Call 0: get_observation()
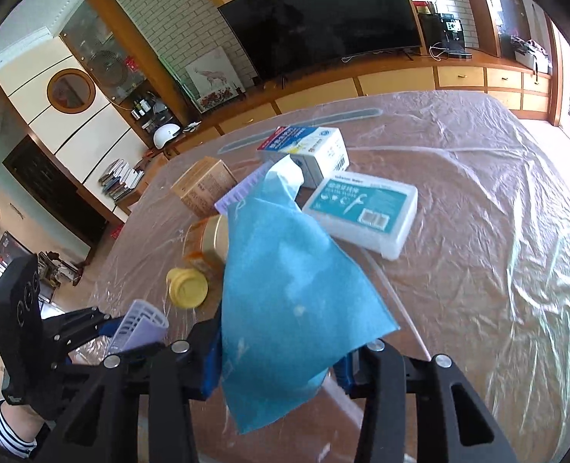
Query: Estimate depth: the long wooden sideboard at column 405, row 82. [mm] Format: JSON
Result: {"estimate_mm": 1177}
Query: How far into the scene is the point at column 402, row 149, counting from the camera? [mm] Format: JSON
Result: {"estimate_mm": 213}
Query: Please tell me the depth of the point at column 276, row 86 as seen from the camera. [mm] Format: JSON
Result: {"estimate_mm": 1488}
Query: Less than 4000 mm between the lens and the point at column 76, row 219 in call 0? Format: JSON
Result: {"estimate": true}
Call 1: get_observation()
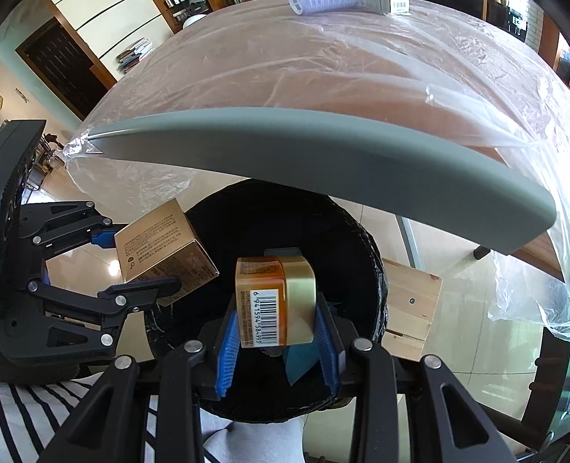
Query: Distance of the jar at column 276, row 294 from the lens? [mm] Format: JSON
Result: {"estimate_mm": 103}
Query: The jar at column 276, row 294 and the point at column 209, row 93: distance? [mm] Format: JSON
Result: {"estimate_mm": 130}
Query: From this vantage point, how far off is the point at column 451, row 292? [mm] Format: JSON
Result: {"estimate_mm": 709}
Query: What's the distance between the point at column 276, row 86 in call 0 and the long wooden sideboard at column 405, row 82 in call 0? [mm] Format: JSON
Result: {"estimate_mm": 897}
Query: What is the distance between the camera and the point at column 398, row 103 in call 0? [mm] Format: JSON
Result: {"estimate_mm": 273}
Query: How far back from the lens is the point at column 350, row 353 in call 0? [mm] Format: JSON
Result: {"estimate_mm": 74}
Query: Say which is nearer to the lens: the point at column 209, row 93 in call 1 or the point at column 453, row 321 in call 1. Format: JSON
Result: {"estimate": "point at column 209, row 93 in call 1"}
